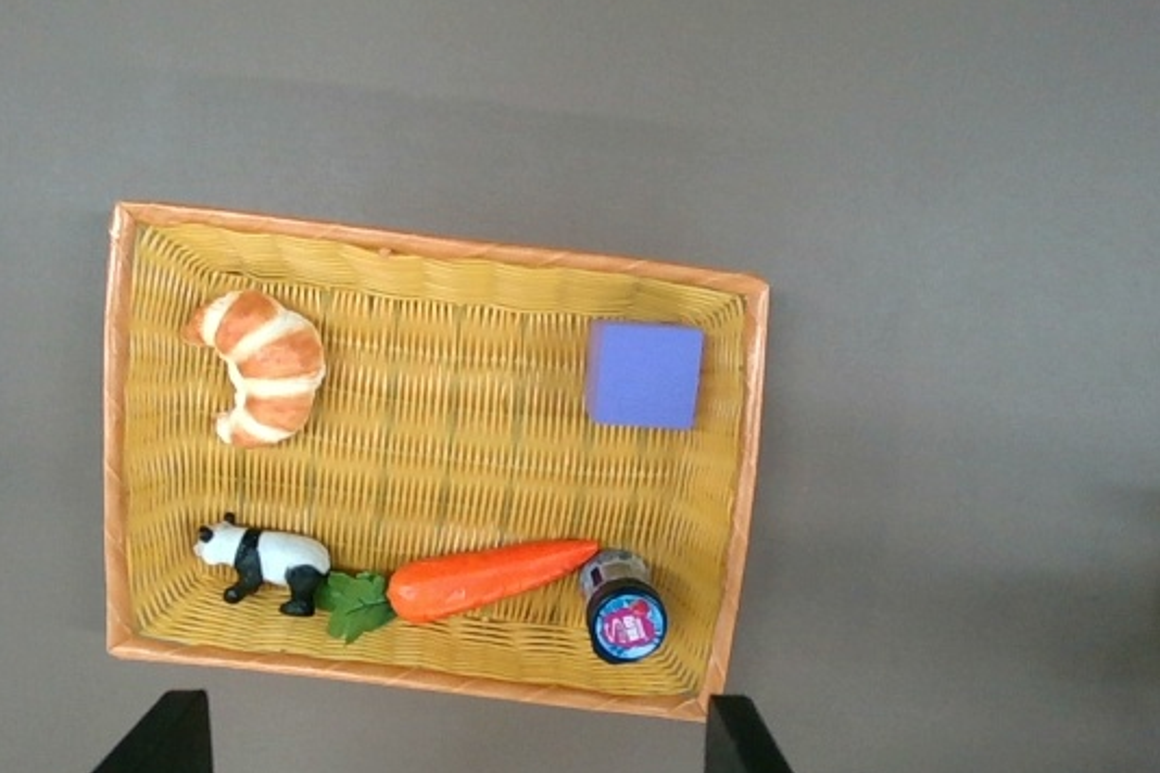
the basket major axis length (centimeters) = 39.9
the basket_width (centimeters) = 27.9
